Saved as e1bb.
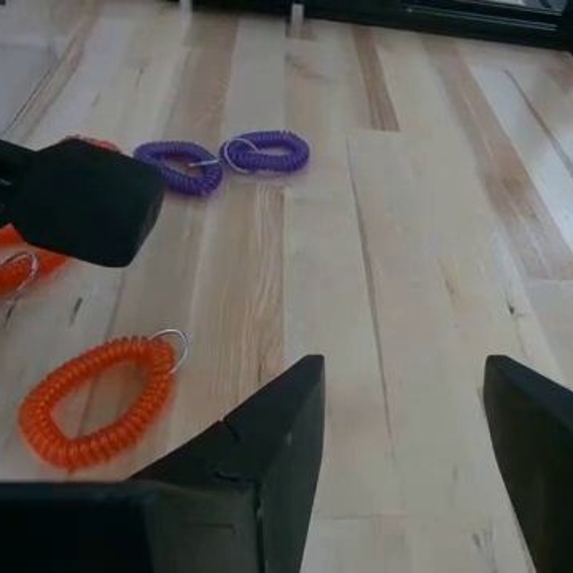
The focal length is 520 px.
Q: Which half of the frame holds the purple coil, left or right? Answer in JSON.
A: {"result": "left"}
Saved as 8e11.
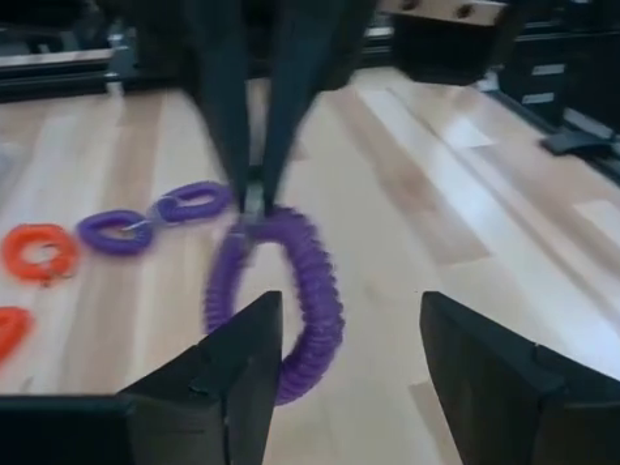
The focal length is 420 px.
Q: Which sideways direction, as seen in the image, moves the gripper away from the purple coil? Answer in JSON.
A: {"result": "right"}
